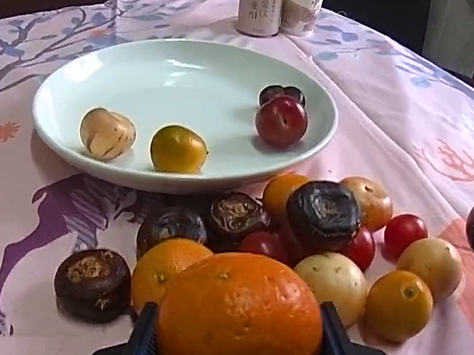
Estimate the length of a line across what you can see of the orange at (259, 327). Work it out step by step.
True size ≈ 4.2 cm
Edges: (157, 335), (320, 323)
Size in pixels = √((320 − 157)² + (335 − 323)²) = 163 px
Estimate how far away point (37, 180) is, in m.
0.285
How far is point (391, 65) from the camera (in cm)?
51.8
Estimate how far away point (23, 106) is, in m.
0.363
